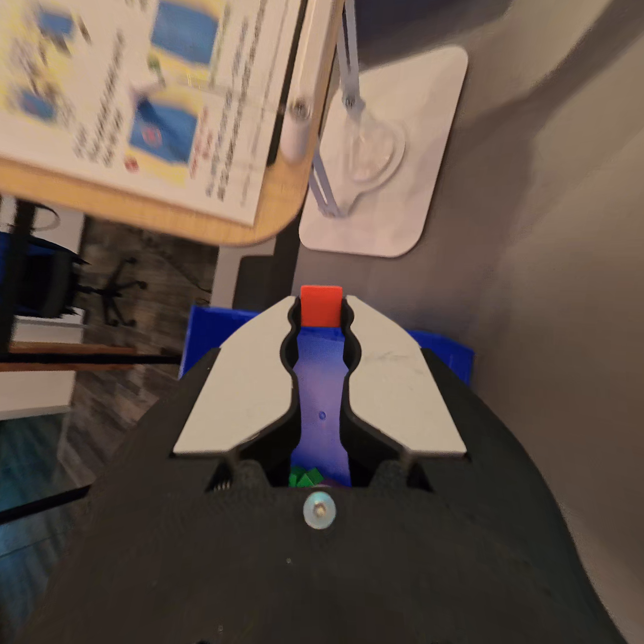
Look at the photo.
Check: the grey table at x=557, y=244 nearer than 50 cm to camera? yes
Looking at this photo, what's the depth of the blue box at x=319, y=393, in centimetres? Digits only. 32.9
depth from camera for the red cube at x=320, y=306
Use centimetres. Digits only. 13.1
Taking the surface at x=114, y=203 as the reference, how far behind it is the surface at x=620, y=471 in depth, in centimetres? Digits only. 3.7
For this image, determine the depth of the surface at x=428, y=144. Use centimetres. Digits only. 28.6
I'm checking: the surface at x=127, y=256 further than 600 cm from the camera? no
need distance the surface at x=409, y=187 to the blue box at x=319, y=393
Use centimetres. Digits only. 25.6
